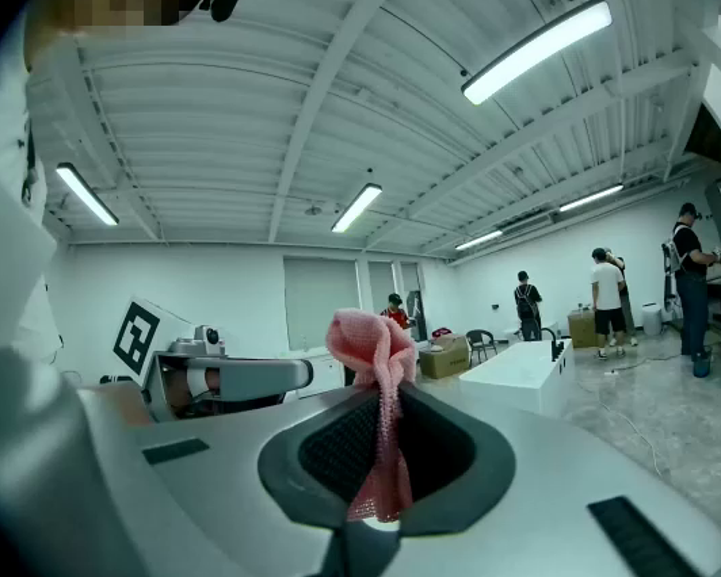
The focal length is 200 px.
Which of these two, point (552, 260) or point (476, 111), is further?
point (552, 260)

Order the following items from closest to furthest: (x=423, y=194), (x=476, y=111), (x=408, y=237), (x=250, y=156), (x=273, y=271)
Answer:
(x=476, y=111) → (x=250, y=156) → (x=423, y=194) → (x=273, y=271) → (x=408, y=237)

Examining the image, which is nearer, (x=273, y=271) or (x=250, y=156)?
(x=250, y=156)

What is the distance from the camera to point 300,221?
10.706 feet

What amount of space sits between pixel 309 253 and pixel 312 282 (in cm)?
55.1

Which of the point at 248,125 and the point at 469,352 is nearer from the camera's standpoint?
the point at 248,125

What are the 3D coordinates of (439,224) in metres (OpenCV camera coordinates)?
(1.587, -1.314, 3.811)

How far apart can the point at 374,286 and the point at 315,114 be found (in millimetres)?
3487

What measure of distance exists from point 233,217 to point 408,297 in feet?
13.118

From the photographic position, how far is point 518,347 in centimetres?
204.8

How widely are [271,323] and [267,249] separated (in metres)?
1.284

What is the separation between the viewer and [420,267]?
5091mm

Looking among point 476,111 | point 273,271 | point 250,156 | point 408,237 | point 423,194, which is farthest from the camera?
point 408,237

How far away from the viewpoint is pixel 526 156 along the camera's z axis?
180.9 cm

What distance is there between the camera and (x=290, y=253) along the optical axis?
12.270 ft

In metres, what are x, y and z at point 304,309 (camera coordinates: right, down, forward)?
(-1.023, 0.381, 3.708)

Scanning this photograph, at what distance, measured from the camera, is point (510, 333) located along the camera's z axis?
3787 mm

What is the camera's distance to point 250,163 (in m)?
1.881

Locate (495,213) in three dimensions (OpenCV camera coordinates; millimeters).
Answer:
(2619, -1493, 3329)

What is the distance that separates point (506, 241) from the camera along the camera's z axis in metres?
4.098

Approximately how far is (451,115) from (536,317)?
3328mm

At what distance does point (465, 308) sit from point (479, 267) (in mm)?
1231

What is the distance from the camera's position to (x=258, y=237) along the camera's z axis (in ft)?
10.900
